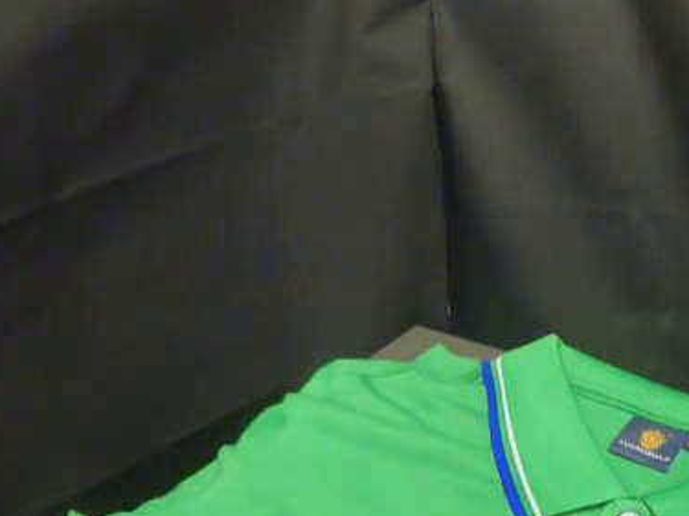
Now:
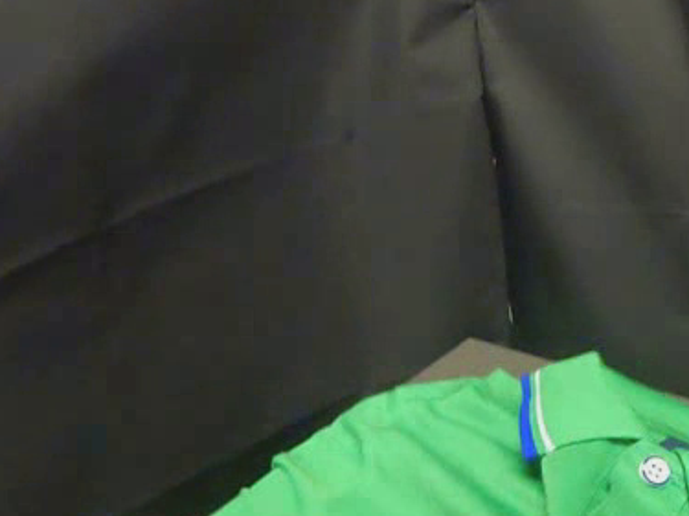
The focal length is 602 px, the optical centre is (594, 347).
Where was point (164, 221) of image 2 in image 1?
[109, 201]
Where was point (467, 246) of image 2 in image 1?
[408, 238]
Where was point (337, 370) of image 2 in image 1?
[275, 359]
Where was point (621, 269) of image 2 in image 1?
[560, 265]
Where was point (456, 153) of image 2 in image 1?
[402, 143]
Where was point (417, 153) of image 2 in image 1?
[364, 142]
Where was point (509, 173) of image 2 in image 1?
[453, 166]
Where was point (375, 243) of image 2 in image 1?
[317, 231]
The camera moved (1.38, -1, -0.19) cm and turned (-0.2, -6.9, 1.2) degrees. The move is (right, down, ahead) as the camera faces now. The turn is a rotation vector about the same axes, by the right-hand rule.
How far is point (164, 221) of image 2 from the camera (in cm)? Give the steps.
In image 1: (109, 201)
Lens distortion: too large to triangulate
Depth by eye: about 47.7 cm
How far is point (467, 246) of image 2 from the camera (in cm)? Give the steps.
In image 1: (408, 238)
Lens distortion: too large to triangulate
Depth by eye: about 83.4 cm
